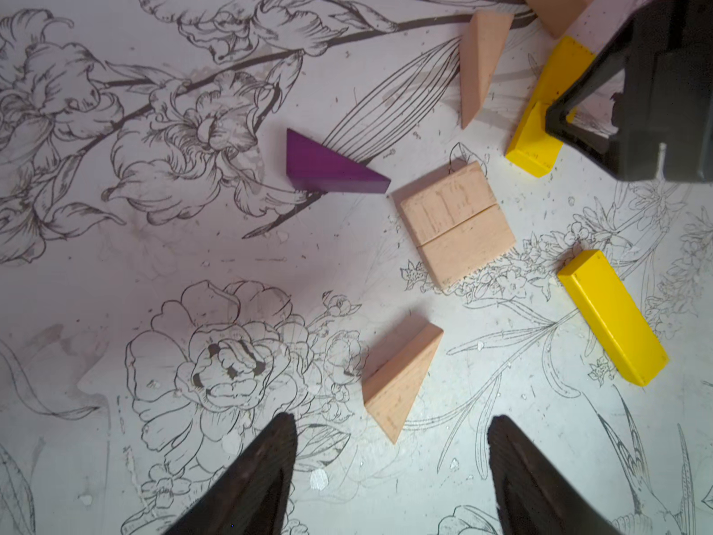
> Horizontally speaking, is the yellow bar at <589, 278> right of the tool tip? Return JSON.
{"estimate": true}
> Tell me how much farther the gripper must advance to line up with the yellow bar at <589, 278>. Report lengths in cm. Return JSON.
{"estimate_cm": 11.6}
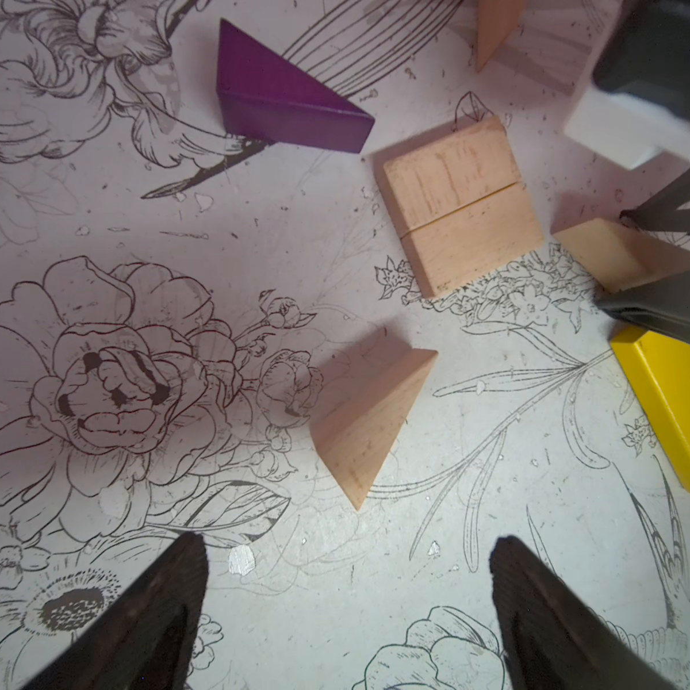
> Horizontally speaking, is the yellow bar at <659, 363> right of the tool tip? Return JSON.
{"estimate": true}
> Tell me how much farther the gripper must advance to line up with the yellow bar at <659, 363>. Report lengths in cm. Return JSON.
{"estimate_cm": 10.3}
